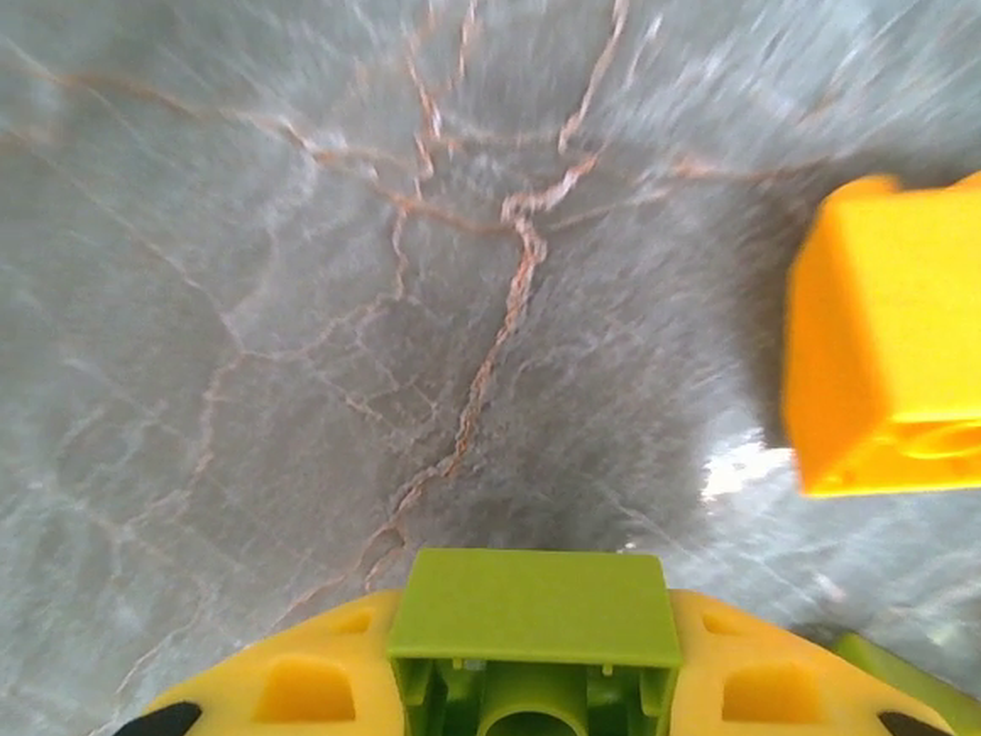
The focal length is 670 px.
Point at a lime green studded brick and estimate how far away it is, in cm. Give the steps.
Position in the image: (537, 660)
Edges: (394, 670), (677, 670)
Span in the image = 677 - 394 = 283 px
True span ≈ 3.0 cm
Distance from the camera = focal length * true span / span in the image = 670 * 3.0 / 283 = 7.1 cm
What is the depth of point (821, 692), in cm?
6.5
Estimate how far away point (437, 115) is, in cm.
8.9
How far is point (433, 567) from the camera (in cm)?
8.2
